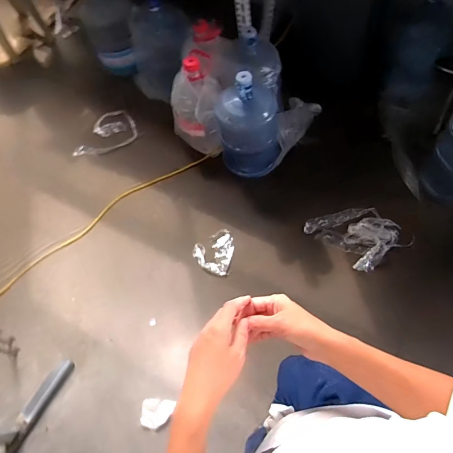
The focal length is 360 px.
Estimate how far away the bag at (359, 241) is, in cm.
155.9
